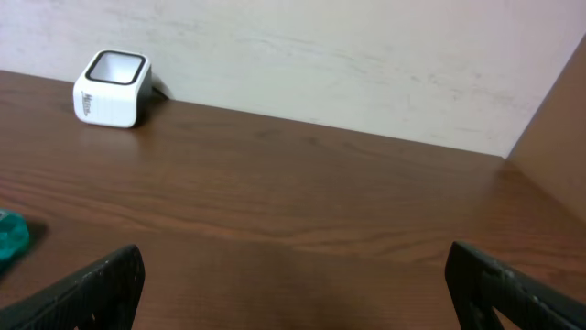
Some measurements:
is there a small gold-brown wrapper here No.
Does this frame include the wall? Yes.
